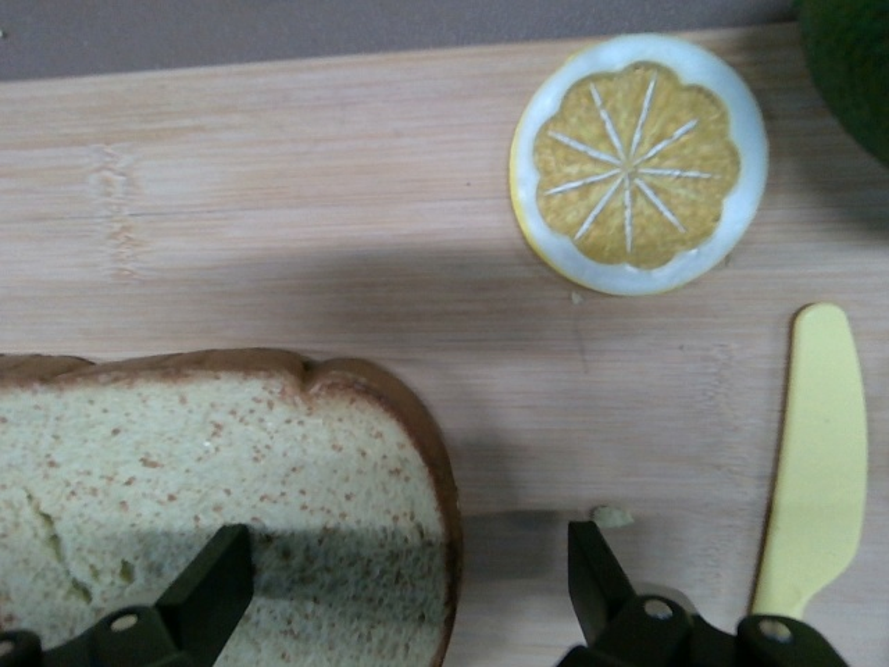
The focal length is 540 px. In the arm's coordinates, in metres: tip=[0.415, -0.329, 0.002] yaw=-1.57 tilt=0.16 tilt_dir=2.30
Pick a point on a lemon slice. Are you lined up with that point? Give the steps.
Lemon slice: at (641, 156)
Where the gripper would land: (412, 531)
Error right in the image ≈ 0.059 m
Error up in the image ≈ 0.107 m
Image right, in the arm's axes = (cos(yaw), sin(yaw)) = (cos(-1.57), sin(-1.57)) = (0.001, -1.000)
Image up, in the arm's axes = (-sin(yaw), cos(yaw)) = (1.000, 0.001)
Move = error right × image right + error up × image up = 0.059 × (0.001, -1.000) + 0.107 × (1.000, 0.001) = (0.107, -0.059) m
Goal = tip + move = (0.415, -0.329) + (0.107, -0.059) = (0.522, -0.388) m
Distance to move = √(0.107² + (-0.059)²) = 0.122 m
Lined up (within 0.02 m)? 0.122 ≥ 0.02, so no
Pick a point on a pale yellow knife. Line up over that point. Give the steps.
Pale yellow knife: at (813, 534)
Where the gripper would land: (412, 531)
Error right in the image ≈ 0.110 m
Error up in the image ≈ 0.011 m
Image right, in the arm's axes = (cos(yaw), sin(yaw)) = (cos(-1.57), sin(-1.57)) = (0.001, -1.000)
Image up, in the arm's axes = (-sin(yaw), cos(yaw)) = (1.000, 0.001)
Move = error right × image right + error up × image up = 0.110 × (0.001, -1.000) + 0.011 × (1.000, 0.001) = (0.011, -0.110) m
Goal = tip + move = (0.415, -0.329) + (0.011, -0.110) = (0.426, -0.439) m
Distance to move = √(0.011² + (-0.110)²) = 0.111 m
Lined up before the move (within 0.02 m)? 0.111 ≥ 0.02, so no
